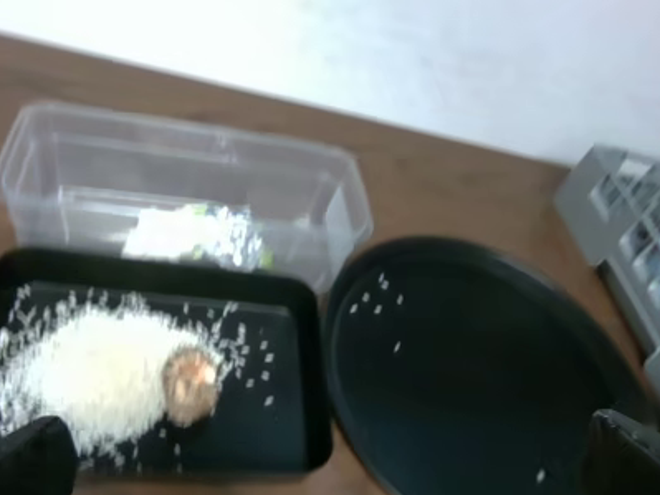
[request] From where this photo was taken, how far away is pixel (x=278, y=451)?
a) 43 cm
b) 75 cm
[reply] a
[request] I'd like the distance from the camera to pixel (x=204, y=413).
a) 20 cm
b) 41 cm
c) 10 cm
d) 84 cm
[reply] b
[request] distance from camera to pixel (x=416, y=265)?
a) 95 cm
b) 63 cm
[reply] b
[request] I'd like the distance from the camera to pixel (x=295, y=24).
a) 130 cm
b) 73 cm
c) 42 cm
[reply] b
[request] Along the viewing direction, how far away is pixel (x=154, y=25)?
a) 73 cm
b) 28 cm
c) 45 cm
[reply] a
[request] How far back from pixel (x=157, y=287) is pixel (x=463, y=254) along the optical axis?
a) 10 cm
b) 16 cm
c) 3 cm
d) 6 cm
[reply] b
